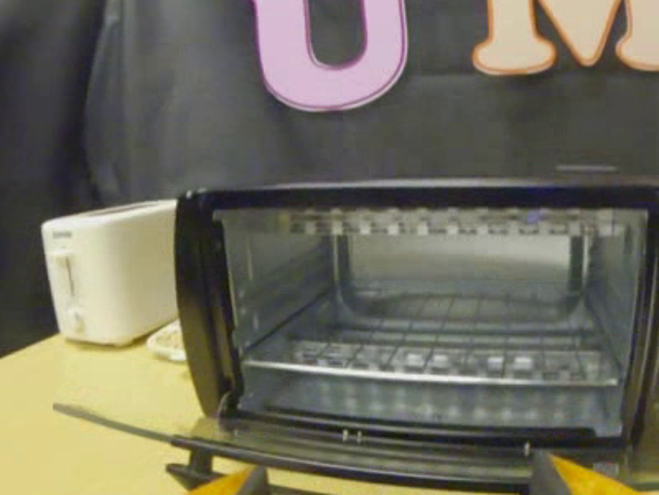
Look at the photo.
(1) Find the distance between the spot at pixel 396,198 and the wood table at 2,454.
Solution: I'd say 377 mm.
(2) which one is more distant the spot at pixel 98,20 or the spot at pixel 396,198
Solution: The more distant is the spot at pixel 98,20.
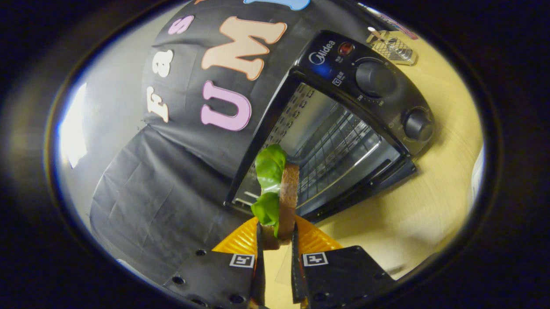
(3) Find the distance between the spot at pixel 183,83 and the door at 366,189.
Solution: I'd say 953 mm.
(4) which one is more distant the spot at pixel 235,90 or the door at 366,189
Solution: The more distant is the spot at pixel 235,90.
